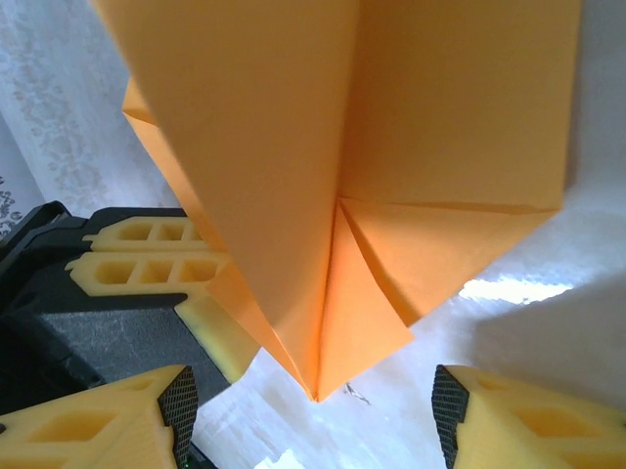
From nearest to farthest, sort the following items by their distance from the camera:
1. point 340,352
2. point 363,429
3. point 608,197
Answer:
point 608,197 → point 340,352 → point 363,429

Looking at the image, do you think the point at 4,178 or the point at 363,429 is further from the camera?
the point at 4,178

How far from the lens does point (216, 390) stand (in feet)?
0.39

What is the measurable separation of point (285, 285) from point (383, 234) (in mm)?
28

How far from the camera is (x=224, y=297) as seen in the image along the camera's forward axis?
106 millimetres

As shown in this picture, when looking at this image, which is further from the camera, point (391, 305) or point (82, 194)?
point (82, 194)

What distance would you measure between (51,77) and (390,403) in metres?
0.32

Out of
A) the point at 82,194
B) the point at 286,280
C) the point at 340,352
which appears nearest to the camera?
the point at 286,280

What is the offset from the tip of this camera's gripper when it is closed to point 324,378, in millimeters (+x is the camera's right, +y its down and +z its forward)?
(3, 13, 39)

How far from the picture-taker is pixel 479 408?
70 millimetres

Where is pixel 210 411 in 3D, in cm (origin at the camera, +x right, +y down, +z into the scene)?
(-9.0, 15.1, 33.4)

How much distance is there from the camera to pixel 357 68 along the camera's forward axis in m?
0.09

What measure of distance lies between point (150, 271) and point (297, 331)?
0.155 feet

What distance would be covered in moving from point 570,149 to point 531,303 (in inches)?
1.26

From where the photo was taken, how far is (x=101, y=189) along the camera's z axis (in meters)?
0.30

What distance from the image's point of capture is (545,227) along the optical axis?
0.07 meters

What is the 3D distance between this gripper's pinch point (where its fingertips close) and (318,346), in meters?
0.03

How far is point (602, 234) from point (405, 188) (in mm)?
39

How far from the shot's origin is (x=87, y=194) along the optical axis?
348 mm

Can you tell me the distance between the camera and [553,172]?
0.214ft

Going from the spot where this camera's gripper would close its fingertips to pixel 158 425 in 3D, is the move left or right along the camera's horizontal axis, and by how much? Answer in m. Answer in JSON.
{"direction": "left", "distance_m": 0.031}

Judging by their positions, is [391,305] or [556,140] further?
[391,305]

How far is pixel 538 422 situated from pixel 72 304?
10.9cm

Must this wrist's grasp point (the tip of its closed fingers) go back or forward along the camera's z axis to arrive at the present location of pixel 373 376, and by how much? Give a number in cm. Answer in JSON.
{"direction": "forward", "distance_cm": 3.6}

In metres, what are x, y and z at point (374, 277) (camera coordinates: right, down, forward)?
(0.016, 0.010, 0.099)

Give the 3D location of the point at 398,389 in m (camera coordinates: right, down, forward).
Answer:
(0.027, 0.048, 0.122)

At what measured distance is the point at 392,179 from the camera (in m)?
0.09
